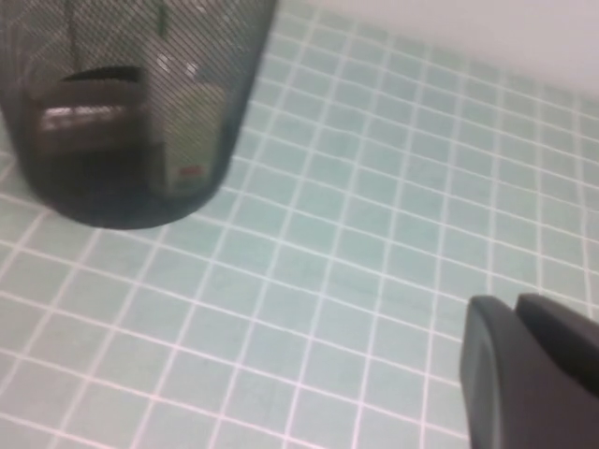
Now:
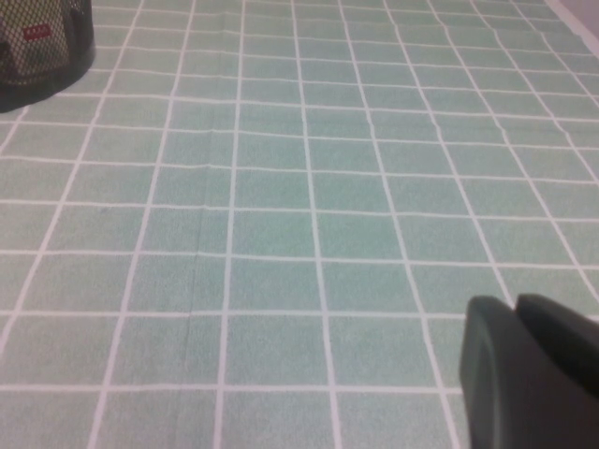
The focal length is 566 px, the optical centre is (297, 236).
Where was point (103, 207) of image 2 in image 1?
[205, 362]
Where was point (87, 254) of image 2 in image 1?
[186, 412]
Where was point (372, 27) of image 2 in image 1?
[473, 183]
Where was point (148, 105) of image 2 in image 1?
[259, 244]
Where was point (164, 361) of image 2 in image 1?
out of view
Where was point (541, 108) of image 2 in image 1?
hidden
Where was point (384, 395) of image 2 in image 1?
out of view
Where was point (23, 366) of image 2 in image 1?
out of view
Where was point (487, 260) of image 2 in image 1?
out of view
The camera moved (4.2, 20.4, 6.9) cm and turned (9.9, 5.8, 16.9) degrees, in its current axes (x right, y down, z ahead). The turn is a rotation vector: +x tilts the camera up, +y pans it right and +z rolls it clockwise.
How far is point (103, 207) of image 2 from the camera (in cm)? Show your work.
In image 1: (205, 362)
Lens distortion: small
With the camera's turn undone = (205, 362) rotated by (-9.9, -5.8, -16.9) degrees = (198, 505)
Parallax in y = 505 - 207 = 298 px
Pixels from centre = 505 - 236 = 269 px
Depth = (focal length * move down - pixels from centre * move ahead) / parallax = (566 * 20.4 - 269 * 6.9) / 298 = (11546.4 - 1856.1) / 298 = 9690.3 / 298 = 32.5 cm
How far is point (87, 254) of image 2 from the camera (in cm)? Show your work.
In image 1: (186, 412)
Lens distortion: small
With the camera's turn undone = (186, 412) rotated by (-9.9, -5.8, -16.9) degrees = (192, 568)
Parallax in y = 568 - 254 = 314 px
Pixels from centre = 568 - 236 = 332 px
Depth = (focal length * move down - pixels from centre * move ahead) / parallax = (566 * 20.4 - 332 * 6.9) / 314 = (11546.4 - 2290.8) / 314 = 9255.6 / 314 = 29.5 cm
